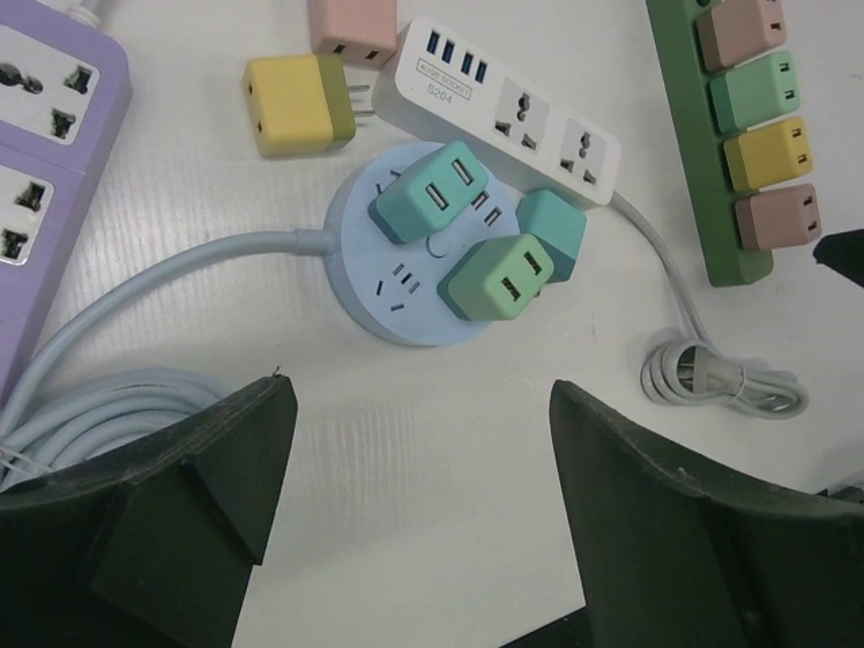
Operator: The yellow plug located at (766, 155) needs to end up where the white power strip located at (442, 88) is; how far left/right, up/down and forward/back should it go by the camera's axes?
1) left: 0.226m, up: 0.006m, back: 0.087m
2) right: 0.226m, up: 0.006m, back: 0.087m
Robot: 1)
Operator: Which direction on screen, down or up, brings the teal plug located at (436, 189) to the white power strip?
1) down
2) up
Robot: 2)
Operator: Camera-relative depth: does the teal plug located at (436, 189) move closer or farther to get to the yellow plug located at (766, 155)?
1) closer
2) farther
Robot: 2)
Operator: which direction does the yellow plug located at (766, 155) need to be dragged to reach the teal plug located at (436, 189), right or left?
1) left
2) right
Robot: 1)
